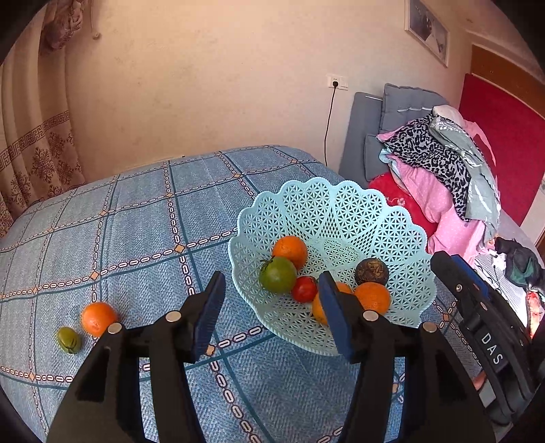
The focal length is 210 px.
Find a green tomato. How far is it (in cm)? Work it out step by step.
Location: (279, 273)
Edges: (259, 274), (296, 274)
Apparent size = 296 - 259 = 37 px
True size ≈ 3.5 cm
Depth = focal length × true size / apparent size = 210 × 3.5 / 37 = 19.9 cm
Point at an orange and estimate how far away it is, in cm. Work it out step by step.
Location: (290, 246)
Edges: (276, 241), (307, 259)
Apparent size = √((307 - 276)² + (259 - 241)²) = 36 px
True size ≈ 3.8 cm
Depth = focal length × true size / apparent size = 210 × 3.8 / 36 = 22.2 cm
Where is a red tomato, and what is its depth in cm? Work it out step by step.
Location: (305, 288)
Edges: (299, 302), (310, 276)
Apparent size = √((310 - 299)² + (302 - 276)²) = 28 px
True size ≈ 2.8 cm
Depth = focal length × true size / apparent size = 210 × 2.8 / 28 = 21.0 cm
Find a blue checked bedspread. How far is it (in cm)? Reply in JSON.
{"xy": [137, 240], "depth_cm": 24.6}
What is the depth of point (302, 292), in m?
0.20
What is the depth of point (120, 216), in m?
0.28
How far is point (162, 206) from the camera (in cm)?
30.6
